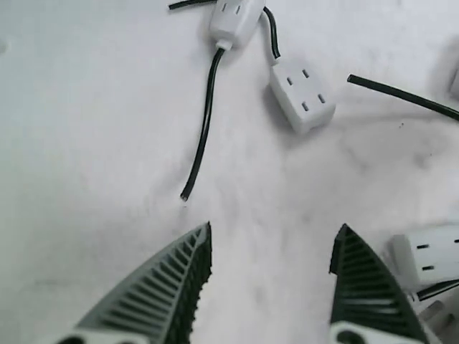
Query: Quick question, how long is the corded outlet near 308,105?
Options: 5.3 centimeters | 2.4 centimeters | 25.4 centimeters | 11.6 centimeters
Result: 5.3 centimeters
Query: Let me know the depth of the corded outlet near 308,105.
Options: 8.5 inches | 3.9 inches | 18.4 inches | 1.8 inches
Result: 8.5 inches
